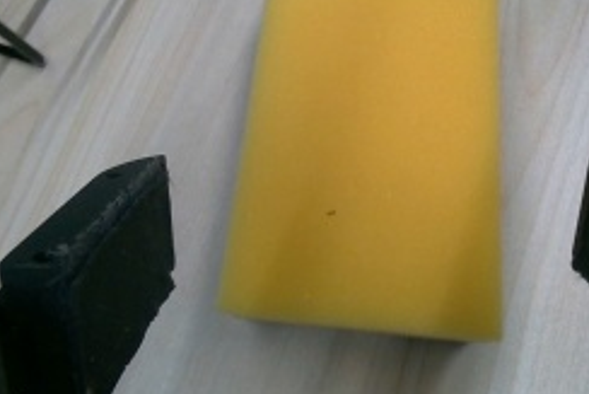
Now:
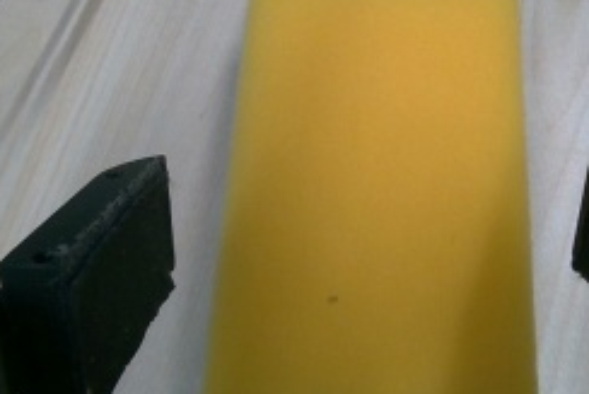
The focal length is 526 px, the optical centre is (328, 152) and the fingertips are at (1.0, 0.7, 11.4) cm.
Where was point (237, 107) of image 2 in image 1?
[255, 76]
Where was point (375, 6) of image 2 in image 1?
out of view
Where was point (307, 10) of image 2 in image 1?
out of view
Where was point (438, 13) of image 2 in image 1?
out of view
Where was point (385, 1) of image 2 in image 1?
out of view
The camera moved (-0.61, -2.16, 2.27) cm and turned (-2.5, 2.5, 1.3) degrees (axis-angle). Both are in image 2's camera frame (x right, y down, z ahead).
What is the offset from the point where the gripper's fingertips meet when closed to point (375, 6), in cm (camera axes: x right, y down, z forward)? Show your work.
Same point in image 1: out of view, so can't triangulate
Estimated depth: about 13.2 cm
Right of the camera = (x - centre x) * depth / focal length = (375 - 328) * 13.2 / 526 = 1.2 cm
Down from the camera = (y - centre y) * depth / focal length = (6 - 152) * 13.2 / 526 = -3.7 cm
Offset = (right, down, depth) - fingertips = (1.2, -3.7, 13.2) - (1.0, 0.7, 11.4) = (0.2, -4.4, 1.8) cm
Between the fingers? no
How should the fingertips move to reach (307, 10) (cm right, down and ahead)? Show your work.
Same point in image 1: out of view, so can't triangulate
Estimated depth: about 13.2 cm
Right of the camera = (x - centre x) * depth / focal length = (307 - 328) * 13.2 / 526 = -0.5 cm
Down from the camera = (y - centre y) * depth / focal length = (10 - 152) * 13.2 / 526 = -3.6 cm
Offset = (right, down, depth) - fingertips = (-0.5, -3.6, 13.2) - (1.0, 0.7, 11.4) = (-1.5, -4.3, 1.8) cm
Between the fingers? no
